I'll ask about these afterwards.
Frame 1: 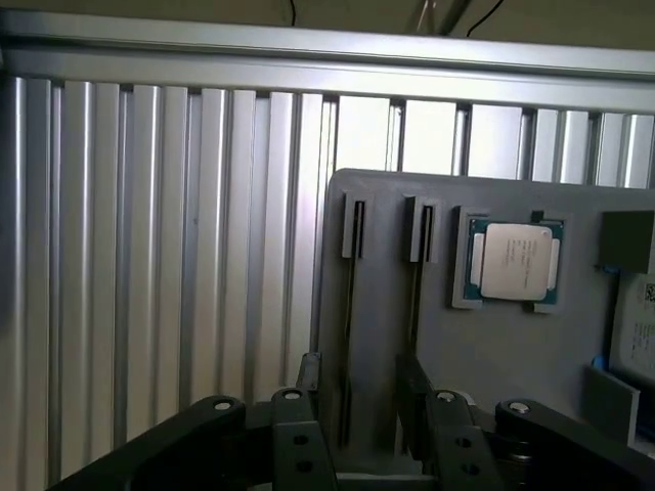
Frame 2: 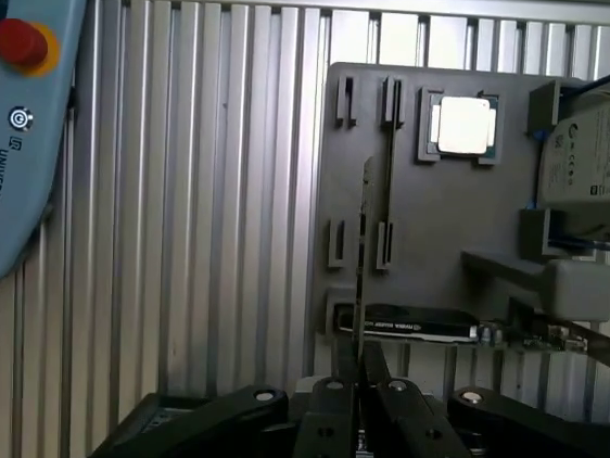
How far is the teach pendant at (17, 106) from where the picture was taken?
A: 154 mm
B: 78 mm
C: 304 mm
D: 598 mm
C
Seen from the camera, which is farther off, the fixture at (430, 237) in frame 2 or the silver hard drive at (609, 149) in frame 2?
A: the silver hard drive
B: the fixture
B
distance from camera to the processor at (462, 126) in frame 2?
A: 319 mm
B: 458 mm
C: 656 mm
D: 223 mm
A
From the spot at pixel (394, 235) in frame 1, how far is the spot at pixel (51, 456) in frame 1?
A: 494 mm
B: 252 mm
B
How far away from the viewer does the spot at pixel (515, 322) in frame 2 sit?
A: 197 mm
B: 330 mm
B
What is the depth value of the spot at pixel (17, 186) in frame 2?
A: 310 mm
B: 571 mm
A
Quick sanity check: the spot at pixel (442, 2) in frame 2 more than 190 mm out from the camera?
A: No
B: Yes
B
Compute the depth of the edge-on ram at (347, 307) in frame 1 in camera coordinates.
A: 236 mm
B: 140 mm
A
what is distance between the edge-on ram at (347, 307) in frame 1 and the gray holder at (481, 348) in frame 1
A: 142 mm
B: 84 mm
B
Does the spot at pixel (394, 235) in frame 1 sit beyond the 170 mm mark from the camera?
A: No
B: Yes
B
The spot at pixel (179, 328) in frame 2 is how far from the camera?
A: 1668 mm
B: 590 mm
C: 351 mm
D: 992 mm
C
